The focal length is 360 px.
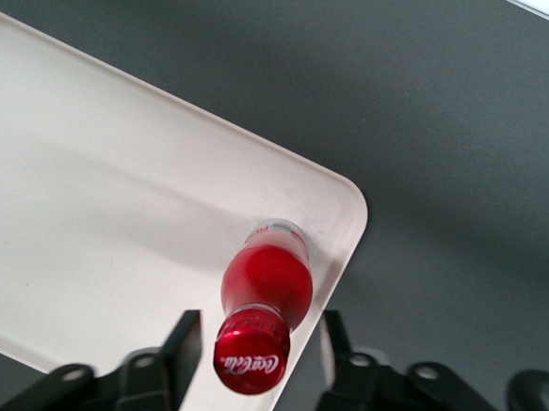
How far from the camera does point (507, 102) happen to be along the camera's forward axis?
29.7 cm

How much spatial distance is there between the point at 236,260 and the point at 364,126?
0.173 m

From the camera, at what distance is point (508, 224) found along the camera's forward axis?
12.08 inches

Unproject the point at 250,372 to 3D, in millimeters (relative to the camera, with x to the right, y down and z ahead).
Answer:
(-9, 60, 130)

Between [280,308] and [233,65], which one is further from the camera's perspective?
[233,65]

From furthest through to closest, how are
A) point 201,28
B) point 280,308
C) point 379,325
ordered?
point 379,325 → point 201,28 → point 280,308

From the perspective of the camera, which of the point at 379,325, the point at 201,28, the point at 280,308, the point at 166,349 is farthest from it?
the point at 379,325

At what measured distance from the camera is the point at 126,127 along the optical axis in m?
0.308

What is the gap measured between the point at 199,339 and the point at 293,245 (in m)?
0.094

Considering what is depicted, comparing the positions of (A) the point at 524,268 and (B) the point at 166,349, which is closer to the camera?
(B) the point at 166,349

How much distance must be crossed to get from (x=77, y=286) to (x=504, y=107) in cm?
39.8

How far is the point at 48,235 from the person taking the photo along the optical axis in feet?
1.045

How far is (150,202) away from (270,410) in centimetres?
21.4

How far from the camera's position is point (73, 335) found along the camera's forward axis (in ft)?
1.072

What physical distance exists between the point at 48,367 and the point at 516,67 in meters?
0.485

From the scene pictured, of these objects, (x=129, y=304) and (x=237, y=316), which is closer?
(x=237, y=316)

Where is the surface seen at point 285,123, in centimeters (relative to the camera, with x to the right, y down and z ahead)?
(0.9, -6.9, 30.4)

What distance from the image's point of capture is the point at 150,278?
320 millimetres

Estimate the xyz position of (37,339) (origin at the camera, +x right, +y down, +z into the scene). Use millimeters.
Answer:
(-214, 121, 328)

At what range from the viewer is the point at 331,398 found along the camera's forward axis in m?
0.084

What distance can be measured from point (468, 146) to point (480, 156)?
0.014 m

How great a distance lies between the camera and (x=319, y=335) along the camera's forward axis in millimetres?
323

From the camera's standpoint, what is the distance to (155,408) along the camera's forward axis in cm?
9.1
